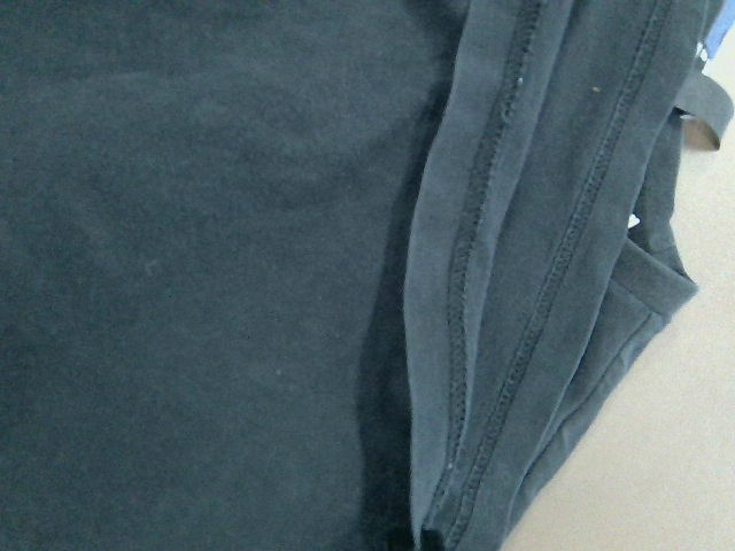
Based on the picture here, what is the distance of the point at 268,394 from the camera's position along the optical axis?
0.499 feet

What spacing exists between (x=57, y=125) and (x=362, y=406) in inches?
4.52

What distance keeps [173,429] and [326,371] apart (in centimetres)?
4.5

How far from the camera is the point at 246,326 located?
0.15 m

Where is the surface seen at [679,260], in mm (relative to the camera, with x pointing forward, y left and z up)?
(207, -121, 5)

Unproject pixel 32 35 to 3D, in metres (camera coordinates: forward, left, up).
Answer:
(0.140, 0.089, 0.063)

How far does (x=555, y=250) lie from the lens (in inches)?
7.31

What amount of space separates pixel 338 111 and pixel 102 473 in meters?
0.12

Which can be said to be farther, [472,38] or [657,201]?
[657,201]

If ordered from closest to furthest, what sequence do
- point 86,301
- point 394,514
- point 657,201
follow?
point 86,301 → point 394,514 → point 657,201

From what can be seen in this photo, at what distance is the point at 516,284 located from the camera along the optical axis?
0.603ft

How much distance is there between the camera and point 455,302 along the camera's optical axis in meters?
0.17

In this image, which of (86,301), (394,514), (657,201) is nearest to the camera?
(86,301)

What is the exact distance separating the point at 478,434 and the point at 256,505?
0.250 feet

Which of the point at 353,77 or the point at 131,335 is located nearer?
the point at 131,335

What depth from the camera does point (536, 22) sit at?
173 millimetres

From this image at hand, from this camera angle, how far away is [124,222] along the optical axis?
0.455ft

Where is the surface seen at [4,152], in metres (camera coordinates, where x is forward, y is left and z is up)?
(0.136, 0.094, 0.031)

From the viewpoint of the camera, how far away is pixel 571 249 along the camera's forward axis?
7.36 inches

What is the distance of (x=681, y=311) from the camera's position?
0.21 metres

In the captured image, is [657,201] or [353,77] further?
[657,201]

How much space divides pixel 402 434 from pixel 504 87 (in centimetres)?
11.6

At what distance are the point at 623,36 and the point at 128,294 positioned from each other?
187 mm
